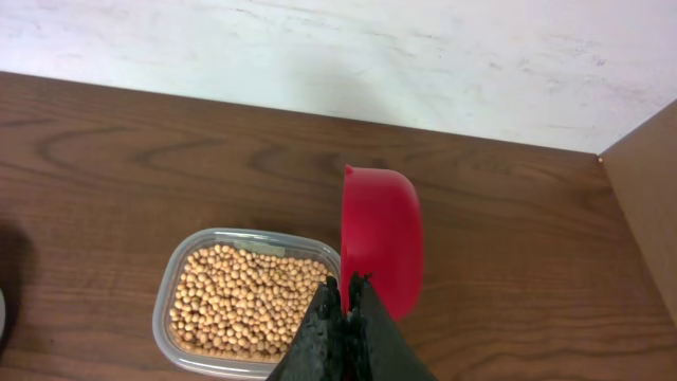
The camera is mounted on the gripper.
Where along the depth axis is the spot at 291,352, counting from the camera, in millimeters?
It's about 66 mm away.
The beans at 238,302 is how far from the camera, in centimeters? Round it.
The beans at 238,302 sits about 30 cm away.
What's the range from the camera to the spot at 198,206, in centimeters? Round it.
Maybe 40 cm.
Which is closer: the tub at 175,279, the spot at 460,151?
The tub at 175,279, it seems.
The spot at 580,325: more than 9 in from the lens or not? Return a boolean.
true
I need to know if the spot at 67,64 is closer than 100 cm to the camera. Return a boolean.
true
